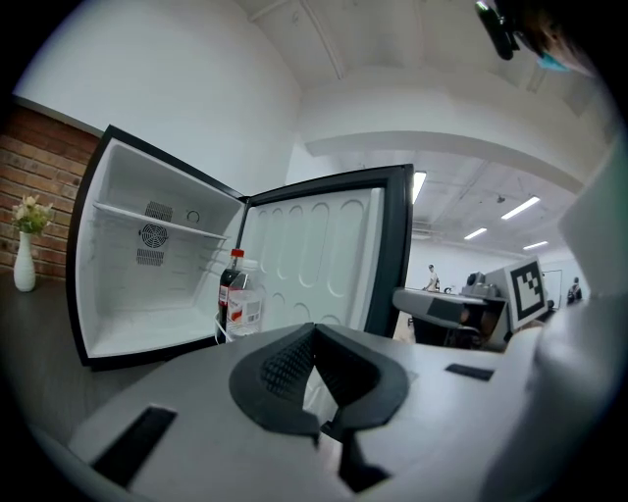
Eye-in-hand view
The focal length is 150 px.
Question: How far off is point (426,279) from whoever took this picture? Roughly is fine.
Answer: ~412 cm.

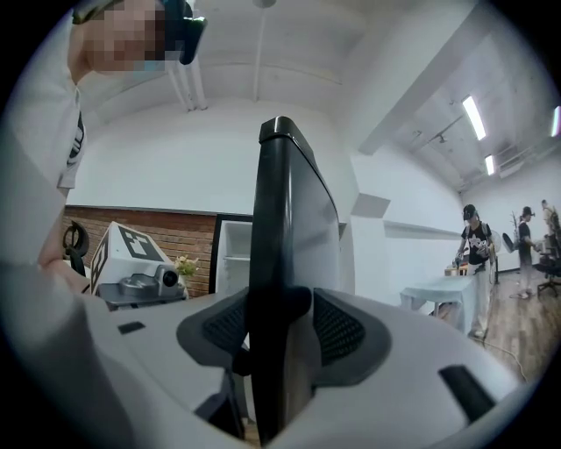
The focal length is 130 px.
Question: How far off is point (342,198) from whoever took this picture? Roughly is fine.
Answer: ~120 cm.

